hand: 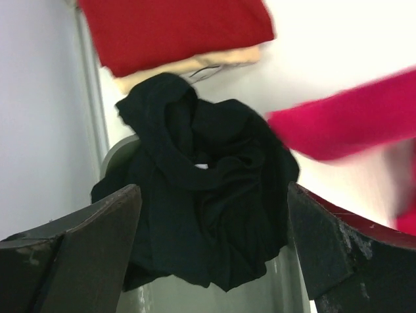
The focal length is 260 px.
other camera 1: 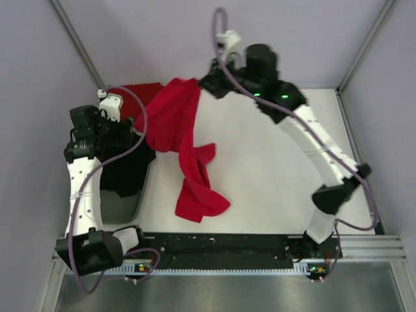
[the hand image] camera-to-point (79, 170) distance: 0.44 m
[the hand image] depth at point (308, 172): 0.37 m
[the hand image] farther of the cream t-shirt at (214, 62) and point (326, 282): the cream t-shirt at (214, 62)
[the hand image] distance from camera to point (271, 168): 0.32 m
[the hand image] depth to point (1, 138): 0.32 m
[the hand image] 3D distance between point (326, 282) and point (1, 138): 0.38 m
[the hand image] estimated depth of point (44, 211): 0.35 m
